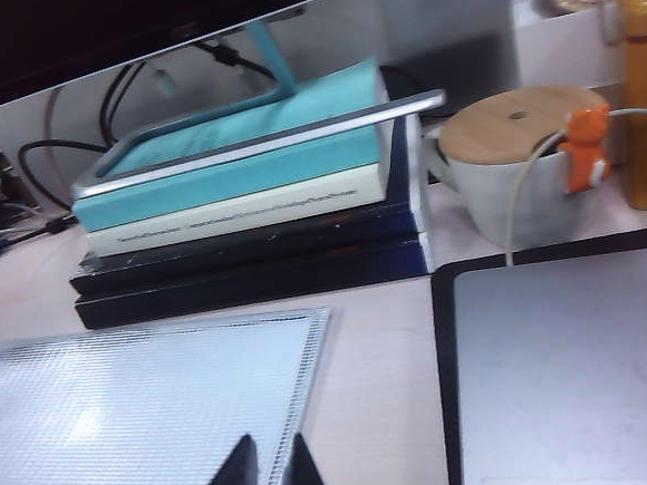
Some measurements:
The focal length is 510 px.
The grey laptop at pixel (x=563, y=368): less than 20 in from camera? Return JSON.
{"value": true}

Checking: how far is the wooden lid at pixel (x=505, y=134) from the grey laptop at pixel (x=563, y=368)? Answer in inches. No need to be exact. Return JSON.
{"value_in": 6}

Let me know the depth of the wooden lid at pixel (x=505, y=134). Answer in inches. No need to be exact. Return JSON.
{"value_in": 13}

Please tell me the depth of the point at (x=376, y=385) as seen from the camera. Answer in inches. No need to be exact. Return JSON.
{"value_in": 11}

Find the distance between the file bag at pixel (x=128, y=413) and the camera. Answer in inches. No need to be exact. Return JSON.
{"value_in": 13}

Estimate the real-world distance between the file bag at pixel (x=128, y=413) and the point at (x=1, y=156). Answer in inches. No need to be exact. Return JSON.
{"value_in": 22}

